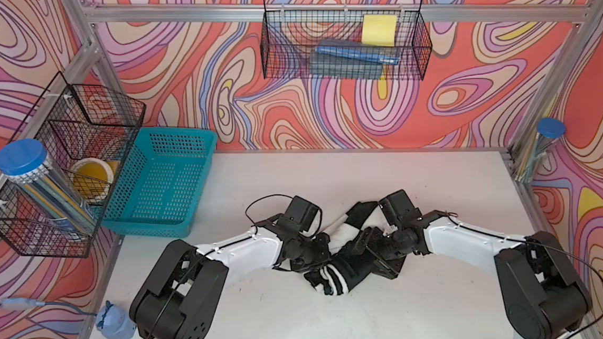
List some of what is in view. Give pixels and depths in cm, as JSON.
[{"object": "yellow sticky note pad", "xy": [377, 30], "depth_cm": 90.9}, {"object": "blue lid clear jar", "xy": [24, 162], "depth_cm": 57.4}, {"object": "yellow white cup", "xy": [92, 178], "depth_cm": 71.5}, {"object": "teal plastic basket", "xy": [158, 190], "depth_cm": 112.9}, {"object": "blue cap tube on frame", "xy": [549, 131], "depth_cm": 103.7}, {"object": "blue pen in basket", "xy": [344, 52], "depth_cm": 89.4}]
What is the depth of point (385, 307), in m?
0.904
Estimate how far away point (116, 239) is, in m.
1.080
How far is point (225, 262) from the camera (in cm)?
53.8
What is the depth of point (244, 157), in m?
1.258
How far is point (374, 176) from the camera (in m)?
1.234
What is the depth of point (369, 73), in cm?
84.7
